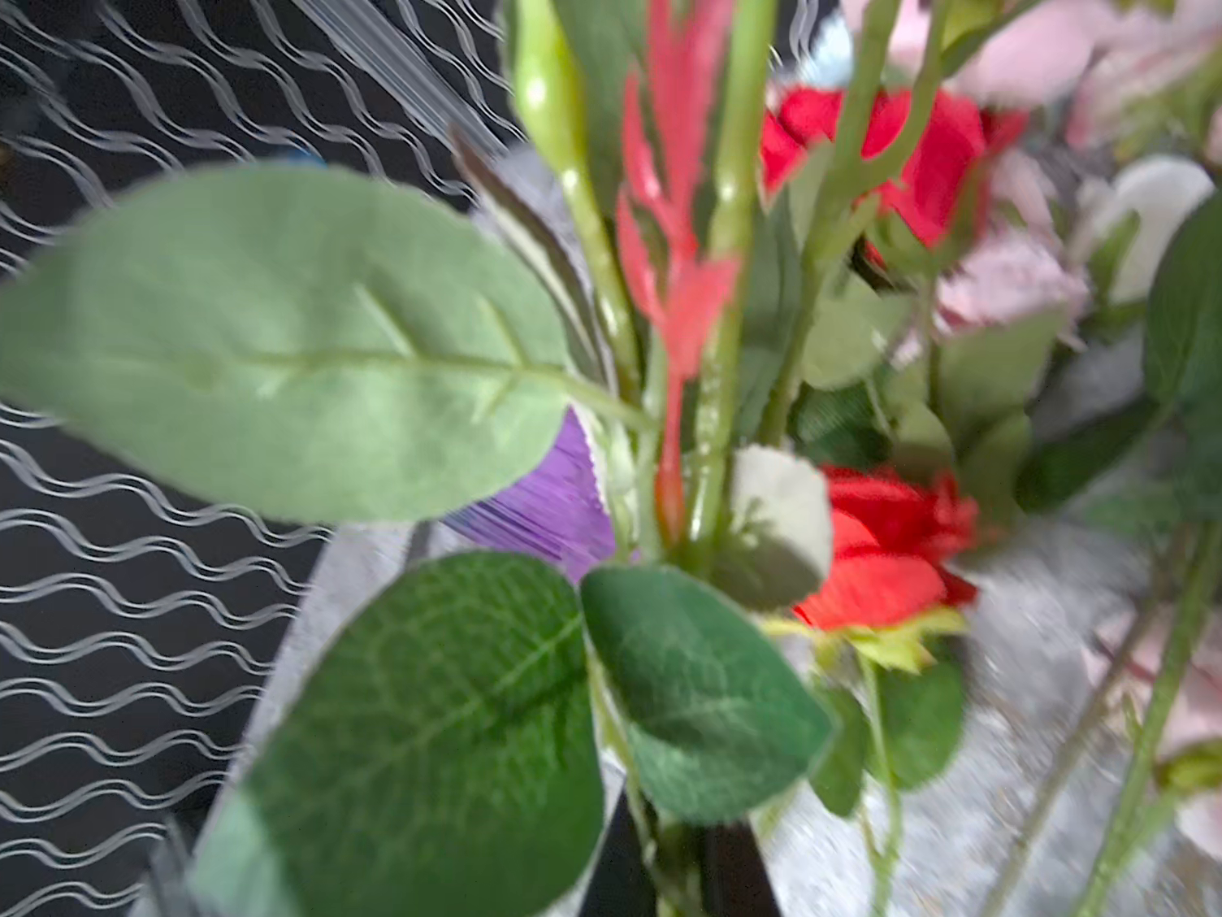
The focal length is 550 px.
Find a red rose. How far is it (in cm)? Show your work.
Location: (902, 530)
Endpoints: (883, 626), (893, 475)
Size in pixels = √((893 − 883)² + (626 − 475)²) = 151 px
True size ≈ 4.6 cm
Distance = focal length × true size ÷ size in pixels = 550 × 4.6 ÷ 151 = 16.8 cm
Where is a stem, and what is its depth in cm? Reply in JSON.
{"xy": [1097, 892], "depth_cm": 18.1}
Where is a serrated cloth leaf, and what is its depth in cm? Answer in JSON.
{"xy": [717, 754], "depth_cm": 6.2}
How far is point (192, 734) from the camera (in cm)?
53.0
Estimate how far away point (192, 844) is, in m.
0.502
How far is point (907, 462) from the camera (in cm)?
19.6
